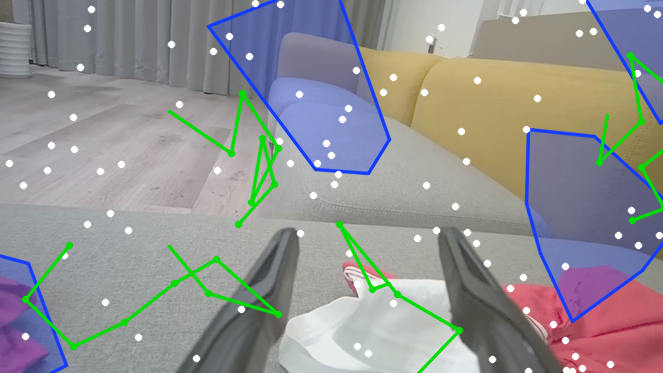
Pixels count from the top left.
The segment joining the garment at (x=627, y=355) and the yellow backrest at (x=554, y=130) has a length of 70.1 cm.
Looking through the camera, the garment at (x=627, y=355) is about 22.6 cm away.
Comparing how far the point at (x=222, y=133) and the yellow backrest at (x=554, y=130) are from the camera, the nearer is the yellow backrest at (x=554, y=130).
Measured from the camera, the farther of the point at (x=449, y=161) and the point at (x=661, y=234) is the point at (x=449, y=161).
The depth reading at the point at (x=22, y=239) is 31.5 cm.
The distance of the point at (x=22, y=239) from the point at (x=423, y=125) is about 141.7 cm.
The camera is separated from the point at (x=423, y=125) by 152.8 cm.
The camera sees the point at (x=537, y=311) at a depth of 26.3 cm.
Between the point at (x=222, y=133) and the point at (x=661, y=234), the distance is 205.0 cm.
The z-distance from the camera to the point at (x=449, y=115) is 131.7 cm.
